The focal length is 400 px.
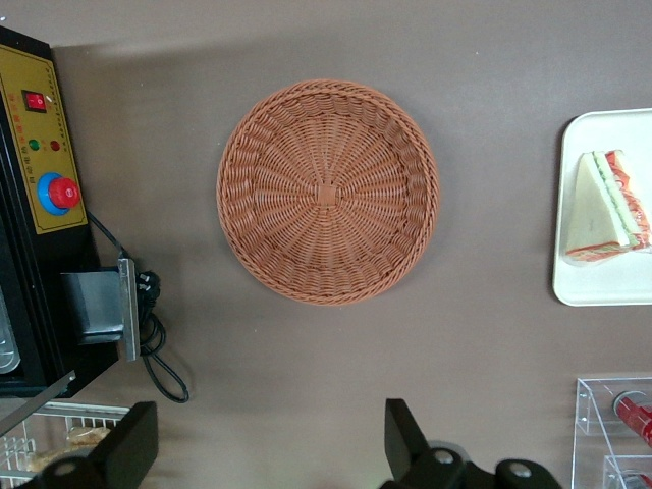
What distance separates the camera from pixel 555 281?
564 mm

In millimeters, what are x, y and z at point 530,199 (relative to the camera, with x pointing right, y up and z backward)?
(281, 70, -548)

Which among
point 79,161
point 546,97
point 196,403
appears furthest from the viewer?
point 196,403

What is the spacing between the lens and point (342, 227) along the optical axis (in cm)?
56.7

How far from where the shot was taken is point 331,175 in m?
0.550

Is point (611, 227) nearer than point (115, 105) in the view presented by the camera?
Yes

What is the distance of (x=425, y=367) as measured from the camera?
0.618 meters

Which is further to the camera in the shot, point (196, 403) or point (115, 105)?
point (196, 403)

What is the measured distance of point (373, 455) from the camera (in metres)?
0.663

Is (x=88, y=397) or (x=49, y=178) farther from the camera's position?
(x=88, y=397)

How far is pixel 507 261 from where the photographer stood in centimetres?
56.9

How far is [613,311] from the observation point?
571 mm

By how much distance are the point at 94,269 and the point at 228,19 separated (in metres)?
0.400

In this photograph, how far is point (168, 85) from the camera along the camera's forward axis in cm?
55.8

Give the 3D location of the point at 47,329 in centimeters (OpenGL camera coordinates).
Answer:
(-37.3, -10.6, -52.0)

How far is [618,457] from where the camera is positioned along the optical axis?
614 mm

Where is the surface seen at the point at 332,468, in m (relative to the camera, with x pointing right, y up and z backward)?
(0.007, -0.376, -0.677)

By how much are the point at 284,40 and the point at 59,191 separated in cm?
37.1

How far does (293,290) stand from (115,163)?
0.331 m

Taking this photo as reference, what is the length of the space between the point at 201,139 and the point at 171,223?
13.7 centimetres

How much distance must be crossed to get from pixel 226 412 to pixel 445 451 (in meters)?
0.641

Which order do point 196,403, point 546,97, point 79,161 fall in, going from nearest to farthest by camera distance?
1. point 546,97
2. point 79,161
3. point 196,403

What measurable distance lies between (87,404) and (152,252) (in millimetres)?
321
